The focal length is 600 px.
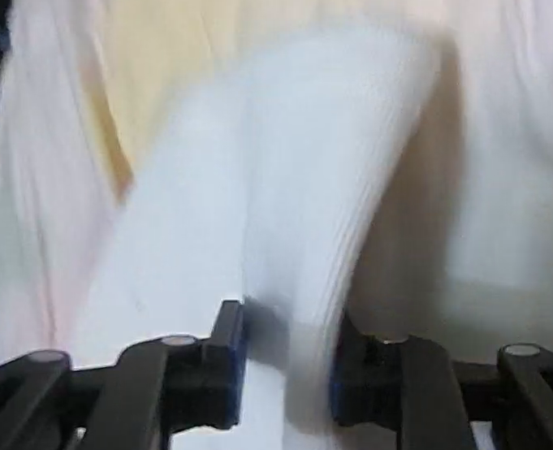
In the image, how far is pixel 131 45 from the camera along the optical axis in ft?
1.03

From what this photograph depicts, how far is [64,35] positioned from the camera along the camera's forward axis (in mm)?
410

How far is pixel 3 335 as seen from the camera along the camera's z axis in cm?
42.5

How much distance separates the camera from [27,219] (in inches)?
16.29

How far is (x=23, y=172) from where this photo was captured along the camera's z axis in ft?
1.42

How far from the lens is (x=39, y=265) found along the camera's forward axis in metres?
0.39

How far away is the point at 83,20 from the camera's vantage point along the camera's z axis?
1.264 feet
